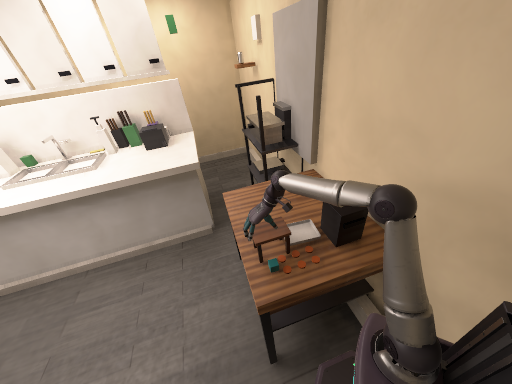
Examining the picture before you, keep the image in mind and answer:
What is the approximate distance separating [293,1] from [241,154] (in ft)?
9.252

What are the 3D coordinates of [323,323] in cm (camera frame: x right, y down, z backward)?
(51.1, 99.5, -155.7)

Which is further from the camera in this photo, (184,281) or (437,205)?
(184,281)

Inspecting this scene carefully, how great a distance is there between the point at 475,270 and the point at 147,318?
213.4cm

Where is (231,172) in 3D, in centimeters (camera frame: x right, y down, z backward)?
(-42.9, -34.1, -359.8)

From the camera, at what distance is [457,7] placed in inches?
25.06

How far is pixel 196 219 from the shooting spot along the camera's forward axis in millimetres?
2352

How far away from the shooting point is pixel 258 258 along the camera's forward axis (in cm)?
112.0

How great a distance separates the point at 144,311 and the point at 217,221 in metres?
1.164

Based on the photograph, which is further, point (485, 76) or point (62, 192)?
point (62, 192)

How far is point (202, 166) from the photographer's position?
3913 millimetres

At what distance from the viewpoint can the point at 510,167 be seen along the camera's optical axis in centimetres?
61.7

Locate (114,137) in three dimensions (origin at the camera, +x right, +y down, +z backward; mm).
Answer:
(-1611, -620, -2342)

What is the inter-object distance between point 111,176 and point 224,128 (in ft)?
7.762

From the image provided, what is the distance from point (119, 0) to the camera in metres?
1.926

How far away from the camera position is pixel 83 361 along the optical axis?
1.532 m

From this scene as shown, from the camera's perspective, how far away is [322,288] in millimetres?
1001

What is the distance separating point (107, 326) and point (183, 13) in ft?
12.364

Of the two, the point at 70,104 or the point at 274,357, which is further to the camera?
the point at 70,104

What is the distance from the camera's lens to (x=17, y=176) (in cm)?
199.6

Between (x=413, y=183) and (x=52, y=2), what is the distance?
3.123 meters

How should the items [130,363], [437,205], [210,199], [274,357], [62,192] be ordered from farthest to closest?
1. [210,199]
2. [62,192]
3. [130,363]
4. [274,357]
5. [437,205]

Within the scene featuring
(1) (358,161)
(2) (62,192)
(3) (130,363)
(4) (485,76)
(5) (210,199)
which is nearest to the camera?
(4) (485,76)
